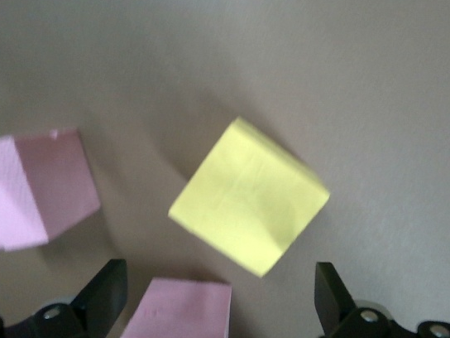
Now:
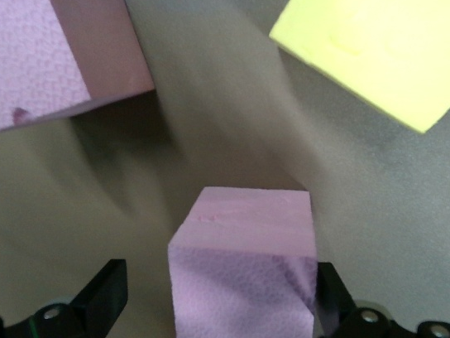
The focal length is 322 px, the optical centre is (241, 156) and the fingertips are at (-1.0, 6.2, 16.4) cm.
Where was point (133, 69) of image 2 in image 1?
[83, 199]
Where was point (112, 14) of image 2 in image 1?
[71, 161]
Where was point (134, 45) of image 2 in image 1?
[86, 177]
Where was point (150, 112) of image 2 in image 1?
[96, 222]
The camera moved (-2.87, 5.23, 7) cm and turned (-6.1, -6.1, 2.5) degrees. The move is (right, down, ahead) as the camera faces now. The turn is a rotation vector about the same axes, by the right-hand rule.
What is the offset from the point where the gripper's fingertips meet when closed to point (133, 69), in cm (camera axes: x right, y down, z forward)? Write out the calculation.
Same point in image 1: (83, 199)
Lens distortion: small
With the camera's turn undone = (83, 199) rotated by (6.1, 6.1, -2.5) degrees = (126, 169)
Parallax in y = 169 - 69 = 100 px
Pixels from centre = 169 - 156 = 13 px
Depth = (focal length * move down - pixels from centre * move ahead) / parallax = (322 * 5.23 - 13 * 7) / 100 = (1684.06 - 91) / 100 = 1593.06 / 100 = 15.9 cm
Right of the camera = (x - centre x) * depth / focal length = (133 - 241) * 15.9 / 322 = -5.3 cm
Down from the camera = (y - centre y) * depth / focal length = (69 - 156) * 15.9 / 322 = -4.3 cm
Offset = (right, down, depth) - fingertips = (-5.3, -4.3, 15.9) - (-1.0, 6.2, 16.4) = (-4.3, -10.5, -0.5) cm
Would the fingertips close on that exact spot? no
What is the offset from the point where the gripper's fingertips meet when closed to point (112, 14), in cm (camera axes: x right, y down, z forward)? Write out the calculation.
Same point in image 1: (71, 161)
Lens distortion: small
With the camera's turn undone = (71, 161) rotated by (6.1, 6.1, -2.5) degrees = (112, 134)
Parallax in y = 134 - 14 = 120 px
Pixels from centre = 134 - 156 = -22 px
Depth = (focal length * move down - pixels from centre * move ahead) / parallax = (322 * 5.23 - (-22) * 7) / 120 = (1684.06 - (-154)) / 120 = 1838.06 / 120 = 15.3 cm
Right of the camera = (x - centre x) * depth / focal length = (112 - 241) * 15.3 / 322 = -6.1 cm
Down from the camera = (y - centre y) * depth / focal length = (14 - 156) * 15.3 / 322 = -6.7 cm
Offset = (right, down, depth) - fingertips = (-6.1, -6.7, 15.3) - (-1.0, 6.2, 16.4) = (-5.1, -12.9, -1.1) cm
Would the fingertips close on that exact spot? no
